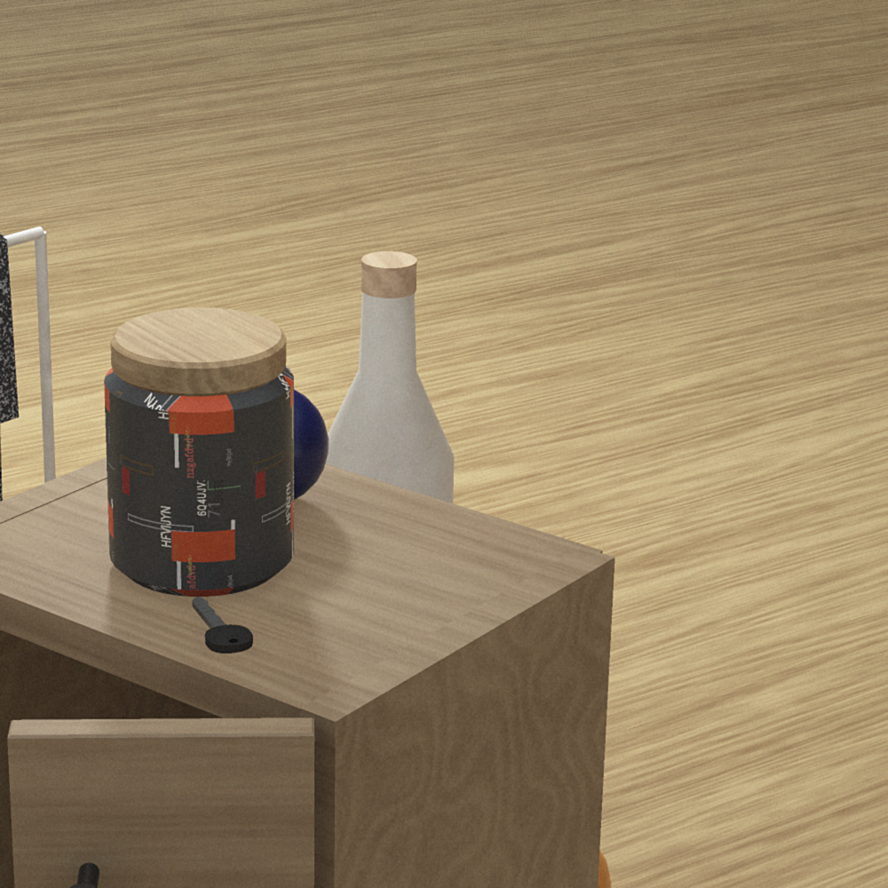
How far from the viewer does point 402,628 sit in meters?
1.041

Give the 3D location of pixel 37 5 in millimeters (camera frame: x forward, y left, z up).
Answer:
(3339, 542, 585)

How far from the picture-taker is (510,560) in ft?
3.629

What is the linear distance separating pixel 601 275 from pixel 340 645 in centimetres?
131.9

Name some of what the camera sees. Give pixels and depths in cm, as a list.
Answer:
- key [221,631]: 102.6 cm

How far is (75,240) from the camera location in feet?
7.792

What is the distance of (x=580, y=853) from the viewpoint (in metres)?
1.152

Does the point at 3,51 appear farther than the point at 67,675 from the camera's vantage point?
Yes

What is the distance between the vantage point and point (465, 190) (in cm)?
256.2

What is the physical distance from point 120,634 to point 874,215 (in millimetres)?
1615

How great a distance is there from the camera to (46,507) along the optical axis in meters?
1.150

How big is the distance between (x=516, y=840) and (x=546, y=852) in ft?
0.100

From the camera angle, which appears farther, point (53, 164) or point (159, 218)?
point (53, 164)

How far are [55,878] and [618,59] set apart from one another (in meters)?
2.274

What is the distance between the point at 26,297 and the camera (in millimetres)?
2214

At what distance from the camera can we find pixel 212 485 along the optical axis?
1.040 metres

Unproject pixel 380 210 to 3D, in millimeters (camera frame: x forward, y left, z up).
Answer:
(2490, 63, 233)
